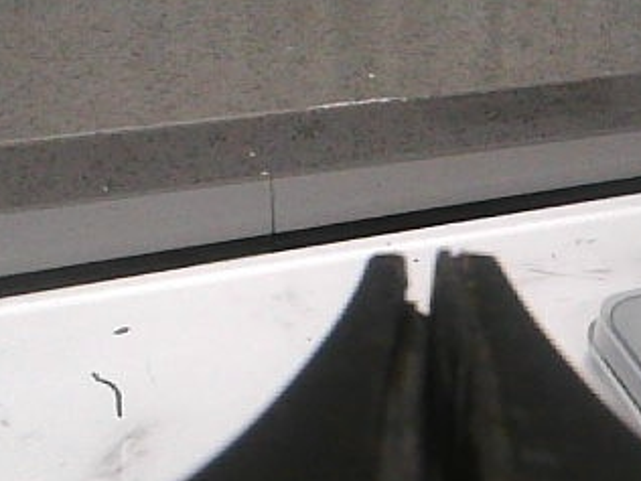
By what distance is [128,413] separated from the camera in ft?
1.67

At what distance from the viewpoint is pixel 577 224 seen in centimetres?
62.2

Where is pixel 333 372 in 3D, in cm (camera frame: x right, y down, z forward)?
(0.1, 1.2, 9.5)

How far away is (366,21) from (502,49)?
9.7 cm

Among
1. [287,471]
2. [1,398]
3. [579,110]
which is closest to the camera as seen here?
[287,471]

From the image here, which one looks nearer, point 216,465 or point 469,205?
point 216,465

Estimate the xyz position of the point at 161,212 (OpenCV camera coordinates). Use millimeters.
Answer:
(-90, -17, 583)

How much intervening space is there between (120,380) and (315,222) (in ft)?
0.49

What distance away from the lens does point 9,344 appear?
21.83 inches

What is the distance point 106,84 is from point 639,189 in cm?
34.8

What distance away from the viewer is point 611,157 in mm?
630

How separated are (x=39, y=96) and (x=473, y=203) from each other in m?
0.27

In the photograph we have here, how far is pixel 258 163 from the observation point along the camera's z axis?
56.9 centimetres

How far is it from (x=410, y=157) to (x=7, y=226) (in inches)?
8.85

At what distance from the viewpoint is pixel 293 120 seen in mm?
557

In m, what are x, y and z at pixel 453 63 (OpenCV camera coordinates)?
(0.081, -0.107, 0.598)

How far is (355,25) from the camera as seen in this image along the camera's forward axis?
0.65 m

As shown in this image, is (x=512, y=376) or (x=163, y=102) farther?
(x=163, y=102)

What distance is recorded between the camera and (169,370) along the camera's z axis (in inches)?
20.95

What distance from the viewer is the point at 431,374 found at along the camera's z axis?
4.34 inches

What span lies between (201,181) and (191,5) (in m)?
0.17

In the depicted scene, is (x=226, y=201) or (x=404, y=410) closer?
(x=404, y=410)

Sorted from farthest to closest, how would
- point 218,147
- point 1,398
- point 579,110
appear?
1. point 579,110
2. point 218,147
3. point 1,398
